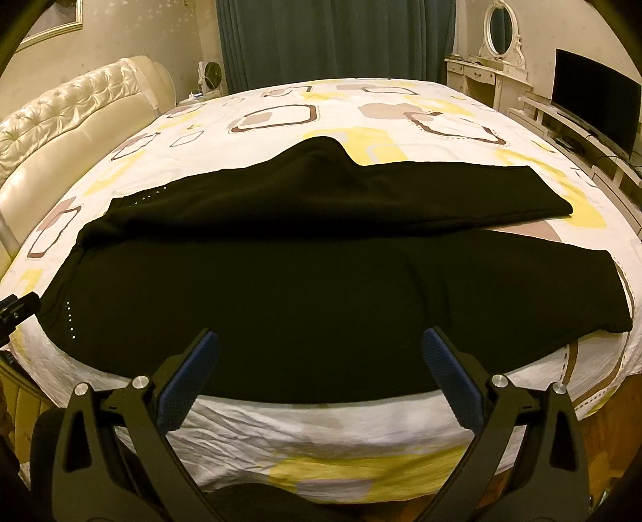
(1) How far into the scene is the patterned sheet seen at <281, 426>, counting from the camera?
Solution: about 14 centimetres
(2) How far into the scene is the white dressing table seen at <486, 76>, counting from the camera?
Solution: about 140 centimetres
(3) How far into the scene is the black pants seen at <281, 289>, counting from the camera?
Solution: about 20 centimetres
